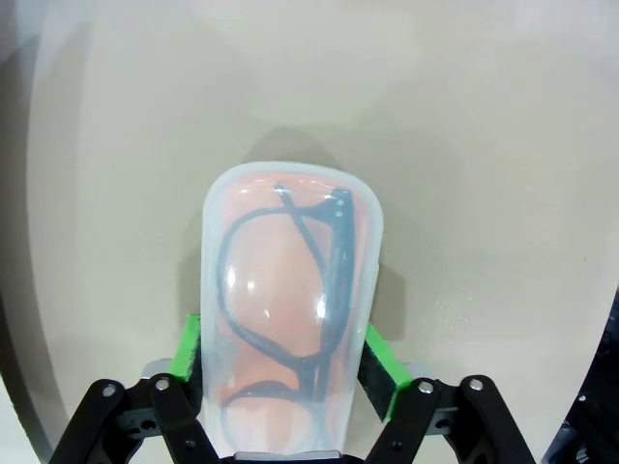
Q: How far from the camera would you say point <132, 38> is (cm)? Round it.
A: 12
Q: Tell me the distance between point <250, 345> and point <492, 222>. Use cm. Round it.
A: 11
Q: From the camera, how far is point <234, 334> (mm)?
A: 118
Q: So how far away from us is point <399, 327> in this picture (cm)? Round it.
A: 15
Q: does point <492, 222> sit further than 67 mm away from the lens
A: Yes.
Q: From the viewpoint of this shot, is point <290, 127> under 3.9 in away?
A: No.
